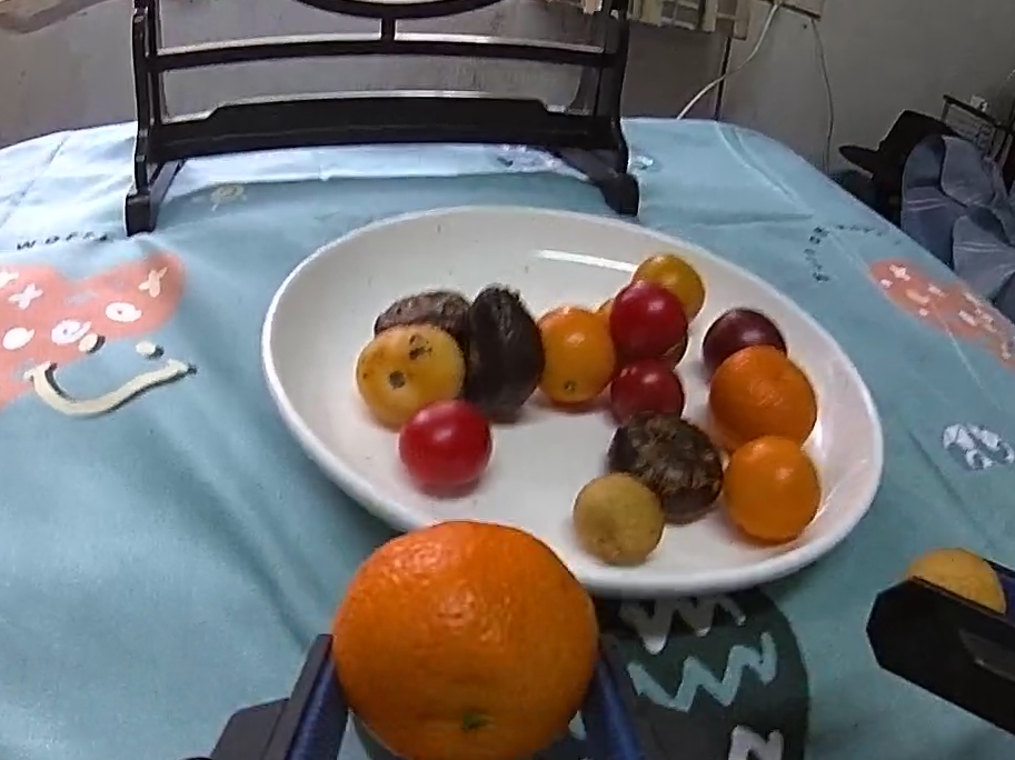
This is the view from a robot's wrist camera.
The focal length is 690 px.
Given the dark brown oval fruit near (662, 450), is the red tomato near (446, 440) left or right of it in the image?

left

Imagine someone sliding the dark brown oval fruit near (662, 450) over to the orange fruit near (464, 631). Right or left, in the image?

left

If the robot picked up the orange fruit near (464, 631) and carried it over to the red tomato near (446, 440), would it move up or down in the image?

up

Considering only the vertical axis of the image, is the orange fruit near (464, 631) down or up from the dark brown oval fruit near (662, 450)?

down

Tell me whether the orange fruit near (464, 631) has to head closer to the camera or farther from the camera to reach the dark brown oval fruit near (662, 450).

farther

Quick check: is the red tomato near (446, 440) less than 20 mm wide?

No

